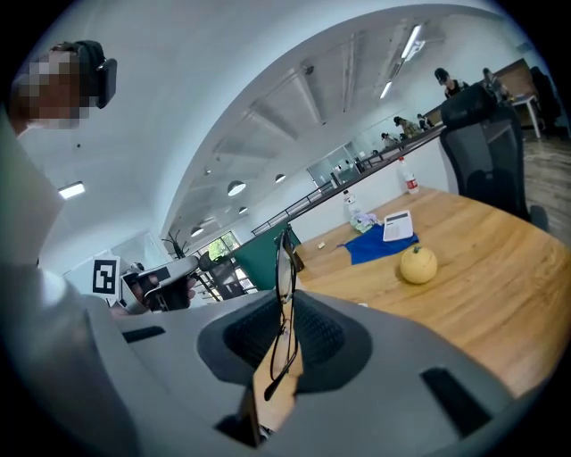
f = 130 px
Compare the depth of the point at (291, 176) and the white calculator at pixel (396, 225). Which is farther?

The point at (291, 176)

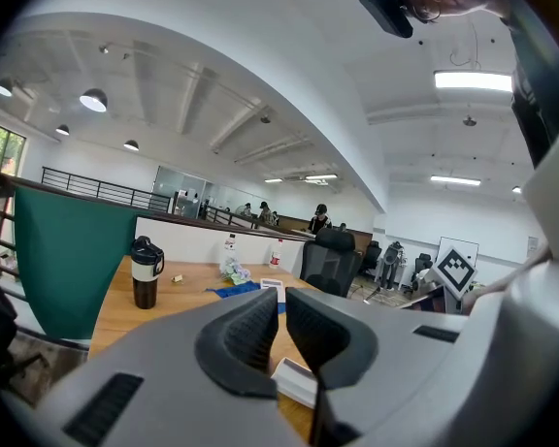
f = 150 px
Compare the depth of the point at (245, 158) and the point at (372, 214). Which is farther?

The point at (245, 158)

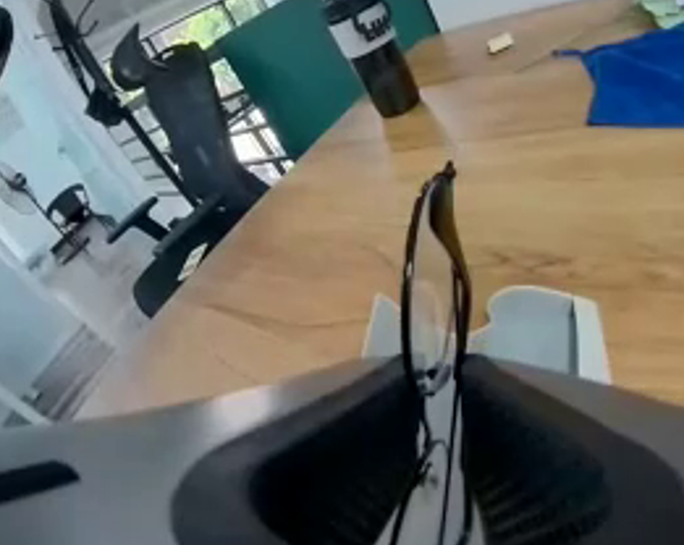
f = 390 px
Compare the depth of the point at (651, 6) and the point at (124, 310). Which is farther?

The point at (124, 310)

